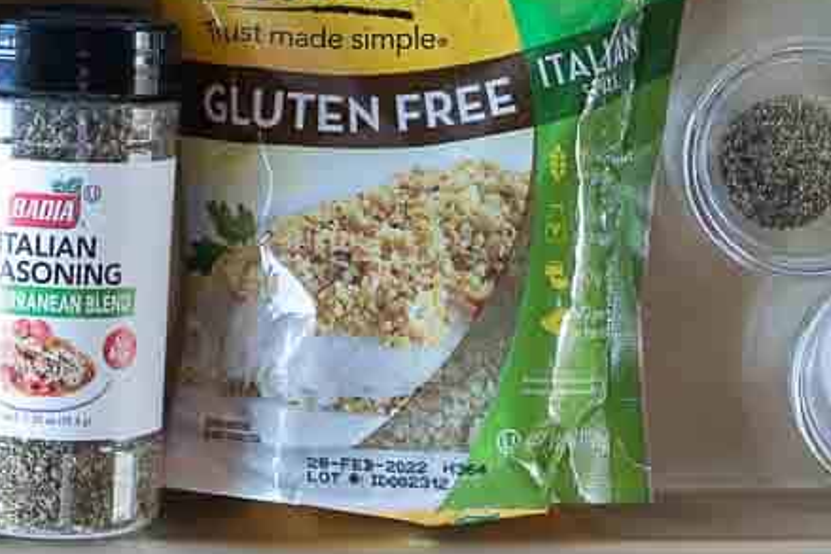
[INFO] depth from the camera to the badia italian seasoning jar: 70.2 cm.
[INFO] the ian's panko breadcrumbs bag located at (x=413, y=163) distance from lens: 73.8 cm.
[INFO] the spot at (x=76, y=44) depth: 69.8 cm.
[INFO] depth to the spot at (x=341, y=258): 73.4 cm.
